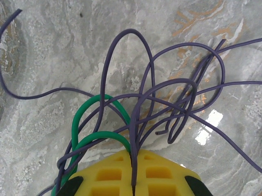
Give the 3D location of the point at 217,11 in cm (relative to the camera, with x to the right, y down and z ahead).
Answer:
(5.3, -5.4, 9.8)

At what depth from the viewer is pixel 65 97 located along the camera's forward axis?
0.108m

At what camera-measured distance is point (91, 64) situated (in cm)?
10.5

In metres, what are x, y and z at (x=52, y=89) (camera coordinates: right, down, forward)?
(-0.054, -0.006, 0.108)

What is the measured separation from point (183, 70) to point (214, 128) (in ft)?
0.141

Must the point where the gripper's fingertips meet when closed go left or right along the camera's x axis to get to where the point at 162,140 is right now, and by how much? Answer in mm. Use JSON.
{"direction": "right", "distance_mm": 20}

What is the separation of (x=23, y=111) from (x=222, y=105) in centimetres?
13.5

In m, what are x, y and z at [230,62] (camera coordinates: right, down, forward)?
(0.063, -0.022, 0.100)

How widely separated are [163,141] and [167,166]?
0.119 ft

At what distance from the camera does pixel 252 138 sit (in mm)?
104

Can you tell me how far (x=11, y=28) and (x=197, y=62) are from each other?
12.5cm

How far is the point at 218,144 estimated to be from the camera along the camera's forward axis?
0.346 feet

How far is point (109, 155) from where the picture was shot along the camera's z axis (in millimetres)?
111

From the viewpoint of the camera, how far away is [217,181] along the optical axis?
0.354ft

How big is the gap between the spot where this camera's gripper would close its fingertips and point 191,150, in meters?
0.042

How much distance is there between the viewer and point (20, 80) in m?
0.109

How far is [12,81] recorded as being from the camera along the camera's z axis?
11.0 cm

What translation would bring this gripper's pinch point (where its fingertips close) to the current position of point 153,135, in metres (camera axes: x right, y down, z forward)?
(0.014, -0.010, 0.014)

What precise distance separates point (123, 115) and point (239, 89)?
2.99 inches

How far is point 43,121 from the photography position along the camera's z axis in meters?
0.111

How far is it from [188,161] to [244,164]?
1.47 inches

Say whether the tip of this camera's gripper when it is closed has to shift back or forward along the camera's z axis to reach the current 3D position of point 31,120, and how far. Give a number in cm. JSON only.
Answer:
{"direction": "forward", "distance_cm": 1.8}
